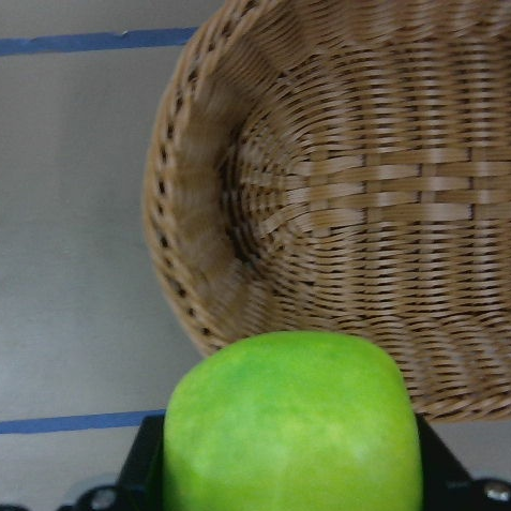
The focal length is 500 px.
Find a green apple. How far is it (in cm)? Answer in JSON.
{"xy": [290, 422], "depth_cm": 13.9}
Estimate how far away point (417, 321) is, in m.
0.310
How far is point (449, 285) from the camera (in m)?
0.313
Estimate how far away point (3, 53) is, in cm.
29.4
